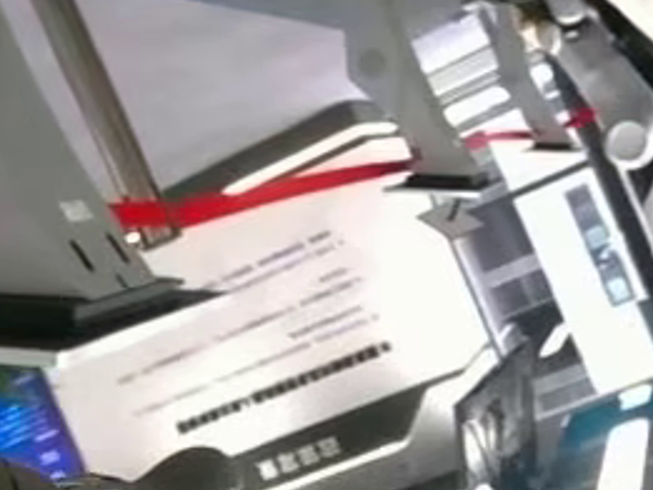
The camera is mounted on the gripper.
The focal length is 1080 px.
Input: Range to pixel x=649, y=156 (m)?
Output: 1.856
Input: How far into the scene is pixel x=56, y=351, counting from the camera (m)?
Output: 1.286
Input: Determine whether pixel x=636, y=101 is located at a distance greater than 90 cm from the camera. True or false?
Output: True
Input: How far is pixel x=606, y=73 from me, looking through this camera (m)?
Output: 1.886
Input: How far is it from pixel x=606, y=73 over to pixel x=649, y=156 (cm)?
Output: 16.5
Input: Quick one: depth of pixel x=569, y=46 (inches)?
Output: 75.2
